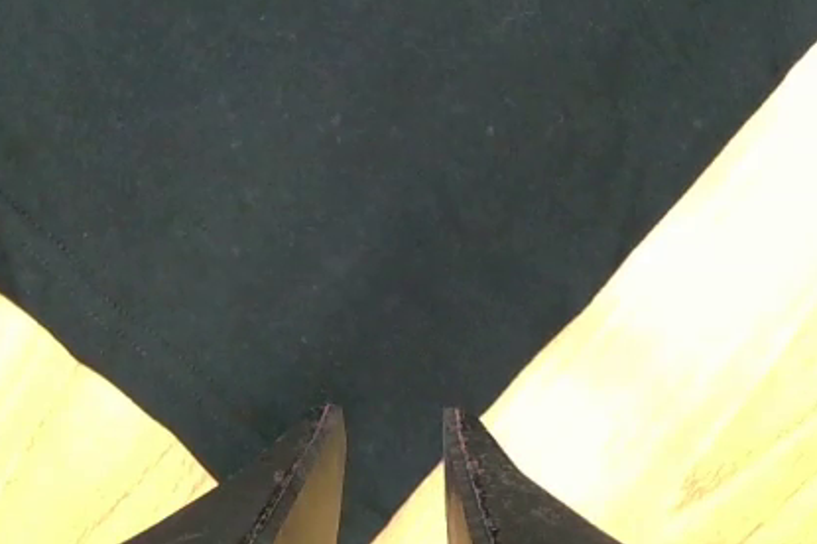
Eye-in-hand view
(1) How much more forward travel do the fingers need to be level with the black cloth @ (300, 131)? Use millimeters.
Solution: 80 mm
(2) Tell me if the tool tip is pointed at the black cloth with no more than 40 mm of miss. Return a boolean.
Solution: true
